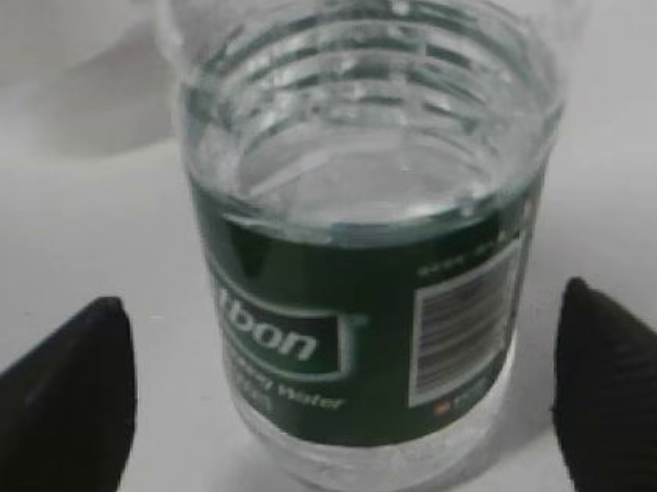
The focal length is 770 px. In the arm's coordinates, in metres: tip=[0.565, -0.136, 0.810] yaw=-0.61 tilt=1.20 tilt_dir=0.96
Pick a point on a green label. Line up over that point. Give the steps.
Green label: pixel (359, 347)
Spot straight below the gripper: (346, 342)
Gap right in the image ≈ 0.001 m
Gap up in the image ≈ -0.002 m
Image right, in the arm's axes = (cos(yaw), sin(yaw)) = (cos(-0.61), sin(-0.61)) = (0.820, -0.573)
Image up, in the arm's axes = (-sin(yaw), cos(yaw)) = (0.573, 0.820)
Move = gap right · image right + gap up · image up = 0.001 · (0.820, -0.573) + (-0.002) · (0.573, 0.820) = (0.000, -0.002) m
New position = tip + move = (0.565, -0.136) + (0.000, -0.002) = (0.565, -0.138) m
Distance to move = √(0.000² + (-0.002)²) = 0.002 m
Lined up already (within 0.02 m)? 0.002 < 0.02, so yes
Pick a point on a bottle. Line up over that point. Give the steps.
Bottle: pixel (355, 264)
Spot straight below the gripper: (346, 342)
Gap right in the image ≈ 0.000 m
Gap up in the image ≈ 0.001 m
Image right, in the arm's axes = (cos(yaw), sin(yaw)) = (cos(-0.61), sin(-0.61)) = (0.820, -0.573)
Image up, in the arm's axes = (-sin(yaw), cos(yaw)) = (0.573, 0.820)
Move = gap right · image right + gap up · image up = 0.000 · (0.820, -0.573) + 0.001 · (0.573, 0.820) = (0.001, 0.001) m
New position = tip + move = (0.565, -0.136) + (0.001, 0.001) = (0.566, -0.135) m
Distance to move = √(0.001² + 0.001²) = 0.001 m
Lined up already (within 0.02 m)? 0.001 < 0.02, so yes
